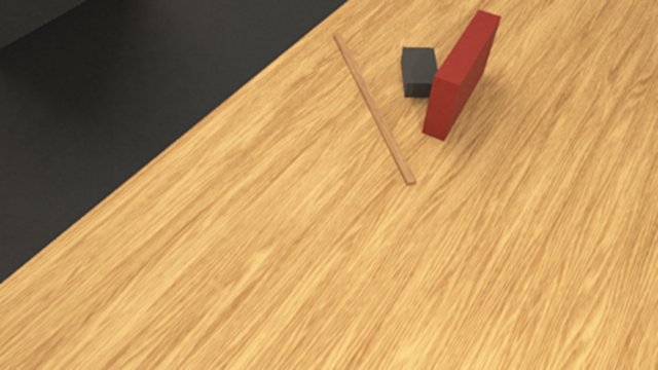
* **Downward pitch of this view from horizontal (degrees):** 52
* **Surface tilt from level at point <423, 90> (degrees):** 90
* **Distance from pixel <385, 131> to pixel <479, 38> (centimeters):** 15
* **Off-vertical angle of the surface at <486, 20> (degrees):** 90
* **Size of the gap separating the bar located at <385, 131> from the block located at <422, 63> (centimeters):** 4
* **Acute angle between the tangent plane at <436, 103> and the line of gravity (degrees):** 0
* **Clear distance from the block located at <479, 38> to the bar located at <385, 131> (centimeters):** 4
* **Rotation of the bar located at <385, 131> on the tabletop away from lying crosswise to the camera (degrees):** 73
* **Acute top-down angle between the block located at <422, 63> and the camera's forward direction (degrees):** 1
